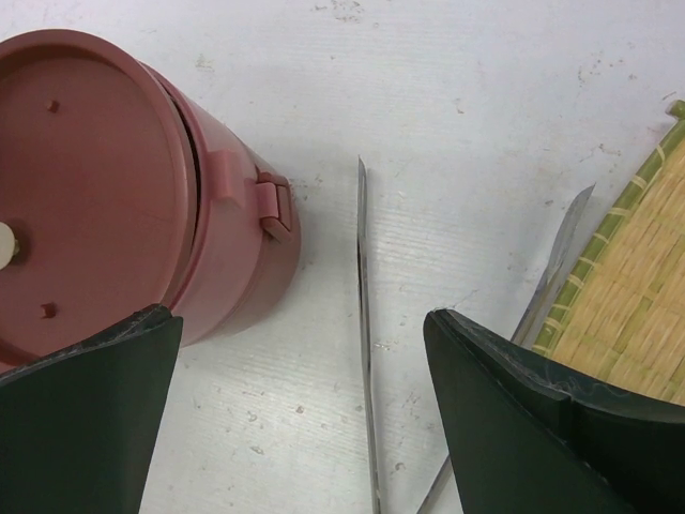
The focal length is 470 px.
Prompt: Distance of the spot at x=284, y=348 relative to the yellow woven mat at x=683, y=246? No need to be exact.
Response: ~26cm

Prompt: The yellow woven mat at x=683, y=246 is how far from the camera? No need to be exact.
Response: Around 29cm.

Prompt: distance camera the spot at x=337, y=44
No need to be exact.
Response: It's 35cm away.

Prompt: the depth at the spot at x=27, y=93? No need to be exact.
Response: 19cm.

Prompt: Guess how far the spot at x=391, y=95 is from the lens. No need to be exact.
Response: That's 34cm.

Prompt: closer to camera: the spot at x=583, y=489 or the spot at x=480, y=244?
Response: That would be the spot at x=583, y=489.

Prompt: Range to the spot at x=284, y=348? No need to be exact.
Response: The spot at x=284, y=348 sits about 34cm away.

Prompt: Is the spot at x=446, y=70 less than 20cm from the camera? (Y/N)
Response: N

